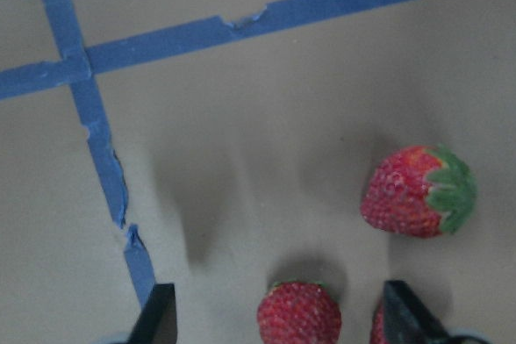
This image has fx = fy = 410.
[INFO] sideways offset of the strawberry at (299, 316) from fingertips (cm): right: 0.7
